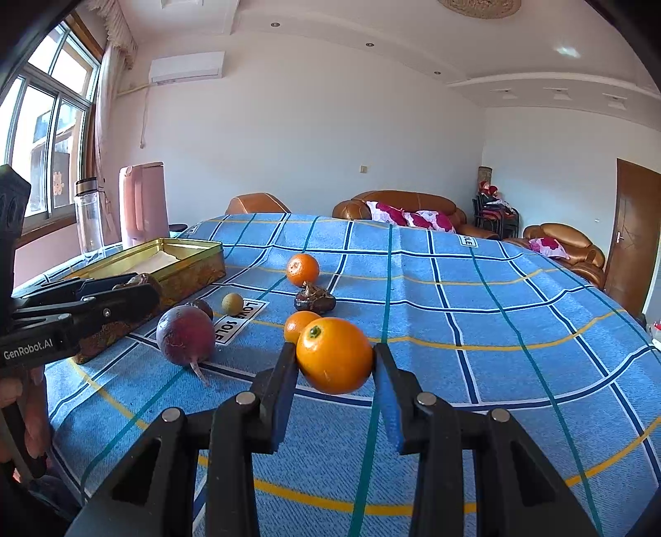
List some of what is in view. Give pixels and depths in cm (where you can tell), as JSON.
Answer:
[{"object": "pink kettle", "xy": [143, 203], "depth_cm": 43.2}, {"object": "clear bottle", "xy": [89, 217]}, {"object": "purple fruit", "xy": [186, 335], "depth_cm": 16.5}]

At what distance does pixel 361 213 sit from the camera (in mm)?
2594

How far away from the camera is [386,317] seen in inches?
10.64

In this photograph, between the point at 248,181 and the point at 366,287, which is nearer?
the point at 366,287

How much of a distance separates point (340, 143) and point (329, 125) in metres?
0.253

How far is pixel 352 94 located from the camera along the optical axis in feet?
7.936

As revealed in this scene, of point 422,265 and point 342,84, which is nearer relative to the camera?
point 422,265

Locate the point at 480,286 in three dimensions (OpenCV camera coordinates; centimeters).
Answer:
(22.0, 0.4, 33.6)

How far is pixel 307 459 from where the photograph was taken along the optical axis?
0.118m

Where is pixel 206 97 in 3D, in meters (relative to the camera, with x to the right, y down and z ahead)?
(-1.283, -1.893, 1.803)

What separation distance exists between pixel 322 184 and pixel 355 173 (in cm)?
46.2

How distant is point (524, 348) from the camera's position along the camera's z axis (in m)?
0.203

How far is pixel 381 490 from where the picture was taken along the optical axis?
0.098 m

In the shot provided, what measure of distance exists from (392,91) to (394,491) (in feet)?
12.186

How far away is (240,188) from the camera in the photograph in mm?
2366

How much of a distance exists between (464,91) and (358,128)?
2247 mm

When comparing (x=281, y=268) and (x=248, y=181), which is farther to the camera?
(x=248, y=181)

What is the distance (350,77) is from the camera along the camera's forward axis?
2.313 meters
